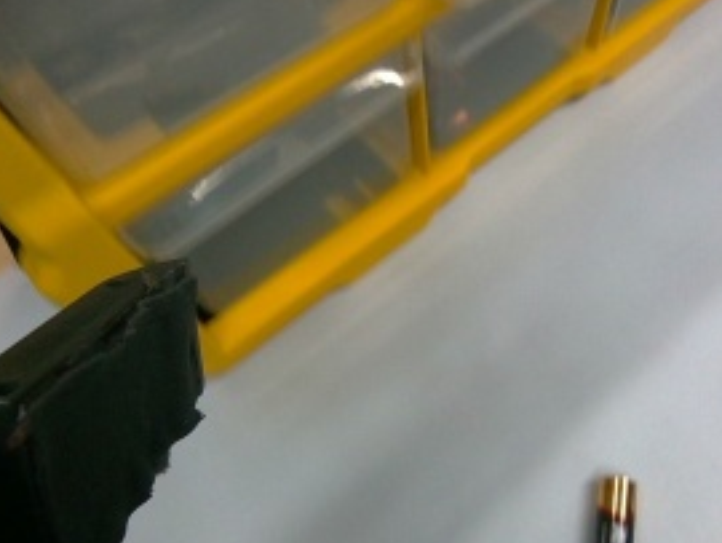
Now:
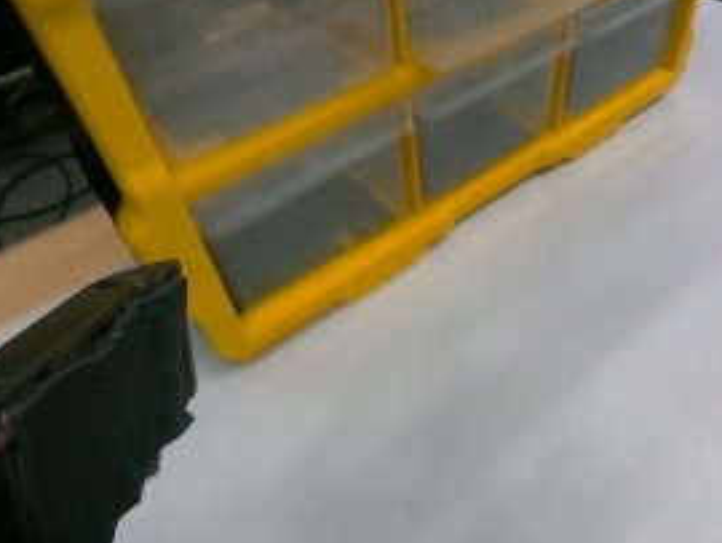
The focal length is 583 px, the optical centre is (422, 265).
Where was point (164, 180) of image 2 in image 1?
[74, 208]
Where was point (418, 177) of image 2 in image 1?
[427, 126]
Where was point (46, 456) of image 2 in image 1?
on the gripper
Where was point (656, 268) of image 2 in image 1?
[716, 232]
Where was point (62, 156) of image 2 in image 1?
out of view
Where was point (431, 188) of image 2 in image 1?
[442, 136]
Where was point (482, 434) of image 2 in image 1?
[512, 457]
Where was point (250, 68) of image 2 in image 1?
[183, 26]
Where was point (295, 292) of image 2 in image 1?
[279, 284]
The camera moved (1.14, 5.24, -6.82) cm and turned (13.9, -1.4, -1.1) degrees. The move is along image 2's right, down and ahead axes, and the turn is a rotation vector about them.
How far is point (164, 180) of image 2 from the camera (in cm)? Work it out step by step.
In image 1: (74, 208)
Lens distortion: small
Corrected for the turn = (74, 208) rotated by (-13.9, 1.4, 1.1) degrees = (91, 343)
Parallax in y = 343 - 180 = 163 px
Pixels from centre = 343 - 265 = 78 px
Depth = (focal length × move down - pixels from centre × move ahead) / parallax = (583 × 5.24 - 78 × (-6.82)) / 163 = (3054.92 - (-531.96)) / 163 = 3586.88 / 163 = 22.0 cm
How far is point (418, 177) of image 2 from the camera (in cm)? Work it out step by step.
In image 1: (427, 126)
Lens distortion: small
Corrected for the turn = (427, 126) rotated by (-13.9, 1.4, 1.1) degrees = (442, 270)
Parallax in y = 270 - 177 = 93 px
Pixels from centre = 270 - 265 = 5 px
Depth = (focal length × move down - pixels from centre × move ahead) / parallax = (583 × 5.24 - 5 × (-6.82)) / 93 = (3054.92 - (-34.1)) / 93 = 3089.02 / 93 = 33.2 cm
